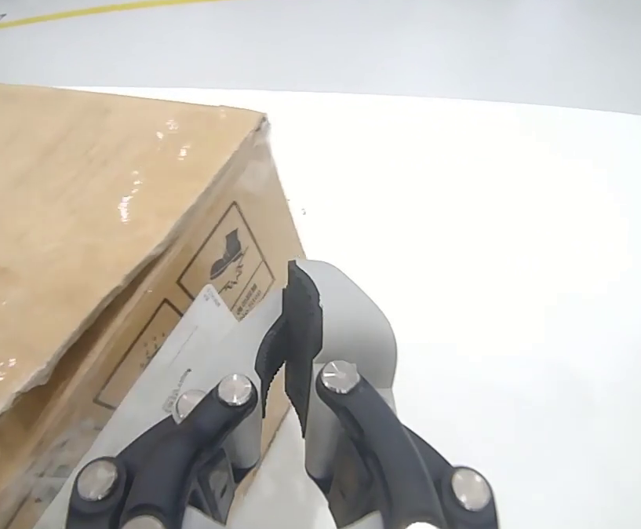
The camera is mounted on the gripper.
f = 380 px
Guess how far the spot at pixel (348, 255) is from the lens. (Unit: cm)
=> 28cm
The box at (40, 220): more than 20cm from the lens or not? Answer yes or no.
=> no
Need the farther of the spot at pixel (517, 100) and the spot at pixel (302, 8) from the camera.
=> the spot at pixel (302, 8)
